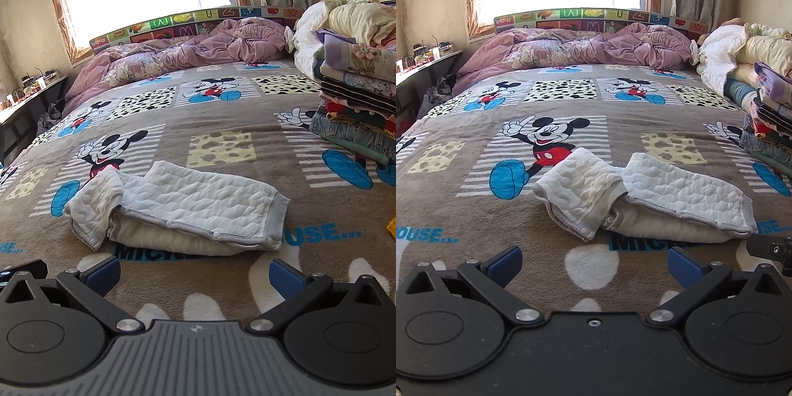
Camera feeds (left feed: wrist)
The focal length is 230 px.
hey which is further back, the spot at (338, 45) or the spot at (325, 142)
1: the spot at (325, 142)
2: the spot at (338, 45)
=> 1: the spot at (325, 142)
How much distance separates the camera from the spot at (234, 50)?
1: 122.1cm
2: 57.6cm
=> 1: 122.1cm
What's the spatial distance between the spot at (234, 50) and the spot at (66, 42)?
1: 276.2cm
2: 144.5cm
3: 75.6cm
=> 2: 144.5cm
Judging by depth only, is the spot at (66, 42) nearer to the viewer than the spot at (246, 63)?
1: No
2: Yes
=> 1: No
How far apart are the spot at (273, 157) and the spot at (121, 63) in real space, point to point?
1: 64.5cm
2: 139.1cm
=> 2: 139.1cm
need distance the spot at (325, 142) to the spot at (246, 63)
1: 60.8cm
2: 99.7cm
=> 2: 99.7cm
